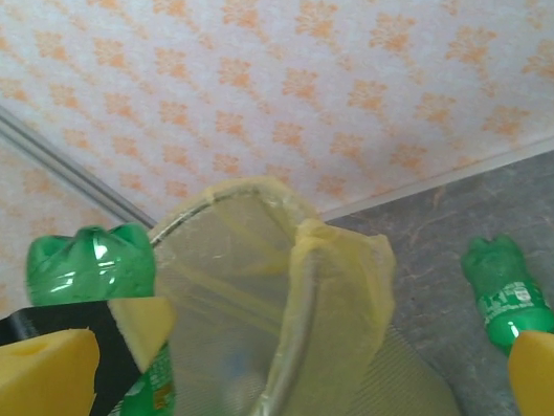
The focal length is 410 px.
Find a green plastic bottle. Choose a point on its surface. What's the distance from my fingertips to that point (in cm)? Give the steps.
Where the fingertips would meet: pixel (305, 350), depth ≈ 9.3 cm
Green plastic bottle: pixel (512, 305), depth ≈ 36.6 cm
Forward = object depth − fingertip depth = 36.6 − 9.3 = 27.3 cm
Right of the fingertips ≈ 18.8 cm
Down from the fingertips ≈ 6.3 cm
Straight-line distance = √(forward² + right² + down²) = √(27.3² + 18.8² + 6.3²) = 33.7 cm
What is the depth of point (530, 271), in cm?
43.7
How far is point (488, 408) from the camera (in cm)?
38.1
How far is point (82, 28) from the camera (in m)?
0.57
